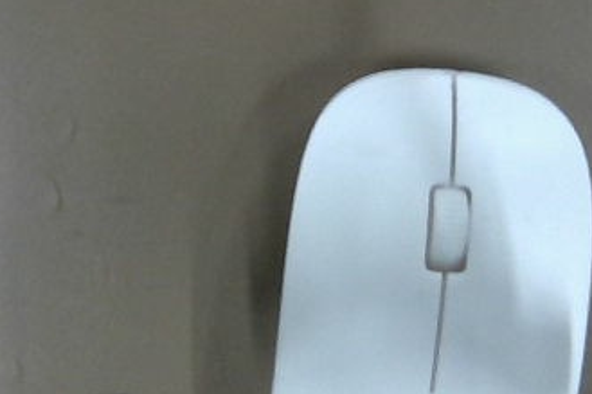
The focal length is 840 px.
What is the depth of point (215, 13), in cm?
16.2
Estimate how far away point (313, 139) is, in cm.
15.4
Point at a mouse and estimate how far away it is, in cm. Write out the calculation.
Pixel: (430, 306)
Endpoints: (282, 297), (586, 330)
Size in pixels = √((586 - 282)² + (330 - 297)²) = 306 px
Physical size ≈ 5.8 cm
Depth = focal length · physical size / size in pixels = 840 · 5.8 / 306 = 15.9 cm
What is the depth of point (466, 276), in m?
0.155
